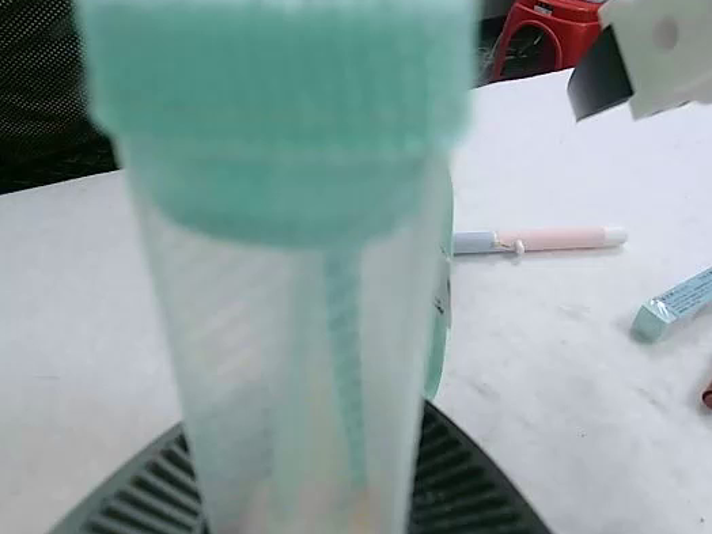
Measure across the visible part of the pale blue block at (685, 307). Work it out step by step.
Actual span ≈ 1.6 cm
Edge pixels: (673, 287), (692, 319)
Apparent span = √((692 − 673)² + (319 − 287)²) = 37 px
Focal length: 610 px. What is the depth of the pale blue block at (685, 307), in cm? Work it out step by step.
Distance = focal length × actual span ÷ apparent span = 610 × 1.6 ÷ 37 = 26.4 cm
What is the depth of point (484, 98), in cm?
43.2
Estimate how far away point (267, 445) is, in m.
0.12
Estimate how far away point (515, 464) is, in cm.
23.8
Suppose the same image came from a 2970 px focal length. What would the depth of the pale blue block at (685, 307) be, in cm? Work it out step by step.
Distance = focal length × actual span ÷ apparent span = 2970 × 1.6 ÷ 37 = 128.4 cm
